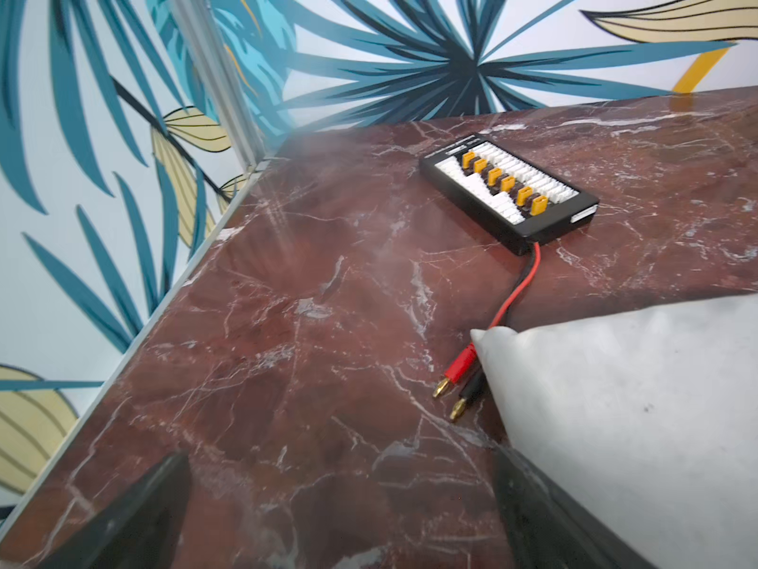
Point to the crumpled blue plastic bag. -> Not visible
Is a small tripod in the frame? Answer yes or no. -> No
